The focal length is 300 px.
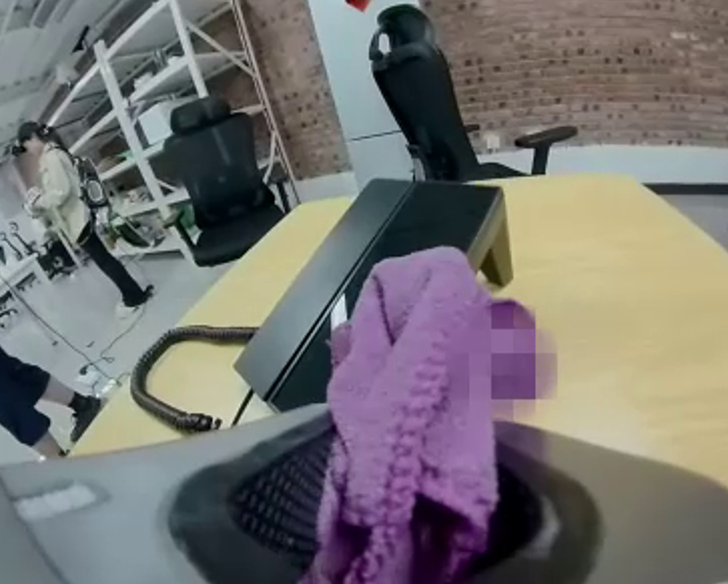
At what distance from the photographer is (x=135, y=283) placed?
210.5cm

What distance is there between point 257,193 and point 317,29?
0.942m

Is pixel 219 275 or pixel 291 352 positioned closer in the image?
pixel 291 352

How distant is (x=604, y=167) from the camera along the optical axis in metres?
1.547

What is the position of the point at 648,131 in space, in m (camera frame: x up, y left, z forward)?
(0.990, -1.804, 1.284)

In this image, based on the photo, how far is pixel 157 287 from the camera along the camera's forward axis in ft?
7.550

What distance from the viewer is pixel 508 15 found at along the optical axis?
1.212 metres

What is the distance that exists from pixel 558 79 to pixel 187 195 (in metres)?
2.765

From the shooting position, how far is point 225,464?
2.72 inches

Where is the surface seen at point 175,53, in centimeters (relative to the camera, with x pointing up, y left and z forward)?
(199.6, 167.2, 192.9)

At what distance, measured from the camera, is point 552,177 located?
404 mm

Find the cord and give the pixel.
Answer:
(141, 378)

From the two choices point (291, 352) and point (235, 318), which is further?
point (235, 318)

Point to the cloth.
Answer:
(410,420)

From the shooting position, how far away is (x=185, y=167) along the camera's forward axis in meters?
1.470

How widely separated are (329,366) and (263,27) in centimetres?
254.7

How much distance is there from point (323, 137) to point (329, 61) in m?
0.906

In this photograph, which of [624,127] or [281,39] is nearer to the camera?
[624,127]

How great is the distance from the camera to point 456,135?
77.6 cm

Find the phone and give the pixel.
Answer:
(364,275)
